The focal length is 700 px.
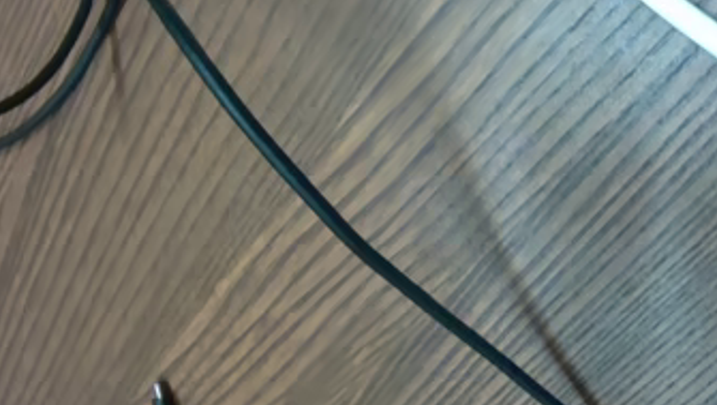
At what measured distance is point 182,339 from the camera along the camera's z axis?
316mm

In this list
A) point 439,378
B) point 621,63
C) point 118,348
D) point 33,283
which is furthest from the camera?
point 33,283

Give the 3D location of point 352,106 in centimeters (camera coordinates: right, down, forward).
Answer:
(-0.2, -3.5, 25.5)

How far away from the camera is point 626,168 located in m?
0.21

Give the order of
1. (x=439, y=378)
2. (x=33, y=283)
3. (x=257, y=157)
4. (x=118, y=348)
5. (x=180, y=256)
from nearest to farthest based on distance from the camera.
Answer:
1. (x=439, y=378)
2. (x=257, y=157)
3. (x=180, y=256)
4. (x=118, y=348)
5. (x=33, y=283)

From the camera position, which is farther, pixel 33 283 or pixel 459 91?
pixel 33 283

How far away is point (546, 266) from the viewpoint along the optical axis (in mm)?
227

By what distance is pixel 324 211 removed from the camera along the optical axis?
0.18 meters

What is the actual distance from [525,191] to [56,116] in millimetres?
223

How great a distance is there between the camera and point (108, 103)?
0.32 meters

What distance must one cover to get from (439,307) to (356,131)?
73 mm

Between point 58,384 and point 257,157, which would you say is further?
point 58,384

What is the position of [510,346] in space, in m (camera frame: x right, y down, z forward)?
(0.054, 0.050, 0.238)

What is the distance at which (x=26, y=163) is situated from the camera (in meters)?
0.35

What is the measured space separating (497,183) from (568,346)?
6.0cm

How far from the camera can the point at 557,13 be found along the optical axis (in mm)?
213

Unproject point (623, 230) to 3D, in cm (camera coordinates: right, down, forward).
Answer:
(8.4, 0.9, 21.3)

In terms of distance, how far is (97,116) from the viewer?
32.0 cm

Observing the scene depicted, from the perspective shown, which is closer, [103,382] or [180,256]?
[180,256]

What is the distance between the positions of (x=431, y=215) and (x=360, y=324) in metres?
0.05

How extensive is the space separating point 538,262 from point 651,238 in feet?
0.12

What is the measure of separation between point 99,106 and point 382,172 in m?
0.14

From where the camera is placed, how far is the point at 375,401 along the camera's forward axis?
0.27 meters
